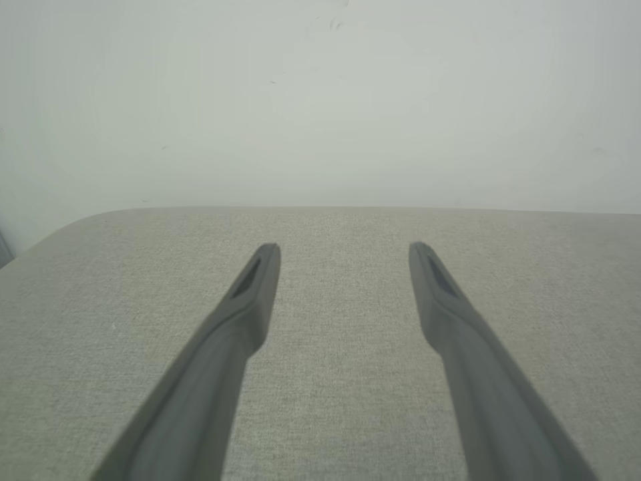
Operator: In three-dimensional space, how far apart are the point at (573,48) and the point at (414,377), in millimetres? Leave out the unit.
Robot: 637
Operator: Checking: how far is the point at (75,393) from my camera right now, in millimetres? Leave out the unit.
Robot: 233
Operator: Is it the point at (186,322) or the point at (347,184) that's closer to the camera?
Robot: point at (186,322)
